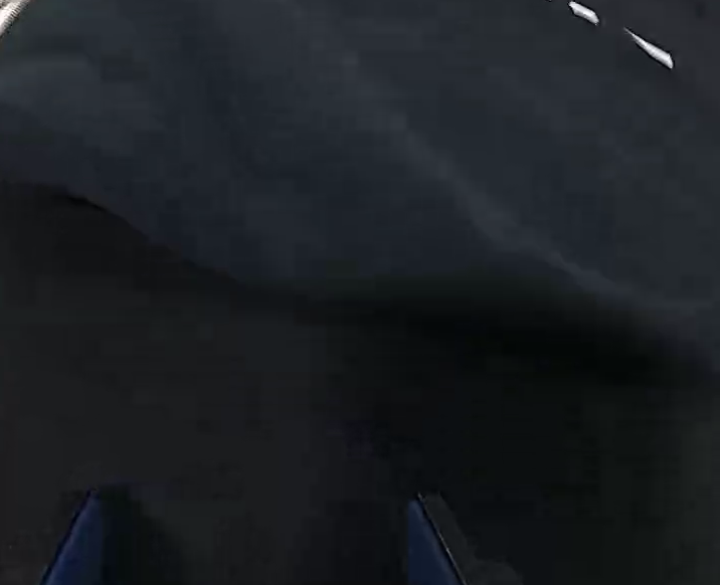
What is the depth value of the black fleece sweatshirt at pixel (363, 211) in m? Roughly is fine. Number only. 0.16
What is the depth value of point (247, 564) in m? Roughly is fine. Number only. 0.11
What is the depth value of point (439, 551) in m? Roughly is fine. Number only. 0.10
